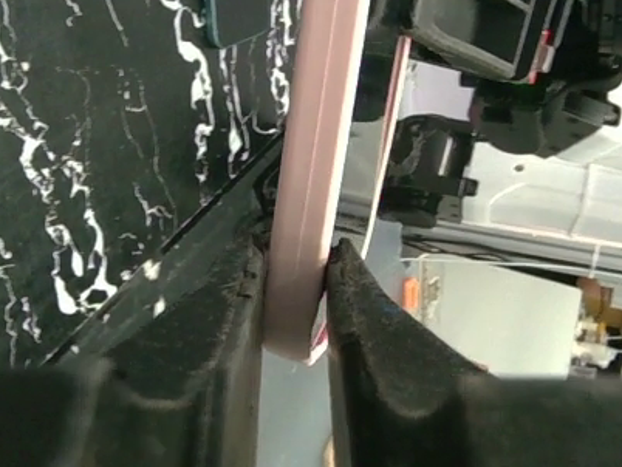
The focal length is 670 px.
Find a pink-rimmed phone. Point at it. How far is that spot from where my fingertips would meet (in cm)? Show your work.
Where the fingertips would meet: pixel (292, 239), depth ≈ 14.9 cm
Pink-rimmed phone: pixel (313, 115), depth ≈ 12.0 cm
Forward = object depth − fingertip depth = 12.0 − 14.9 = -2.9 cm
Right of the fingertips ≈ 0.4 cm
Down from the fingertips ≈ -2.6 cm
Distance = √(forward² + right² + down²) = √((-2.9)² + 0.4² + (-2.6)²) = 3.9 cm
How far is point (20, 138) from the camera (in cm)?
31.4
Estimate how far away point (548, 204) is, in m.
0.496
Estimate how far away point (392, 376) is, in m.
0.070
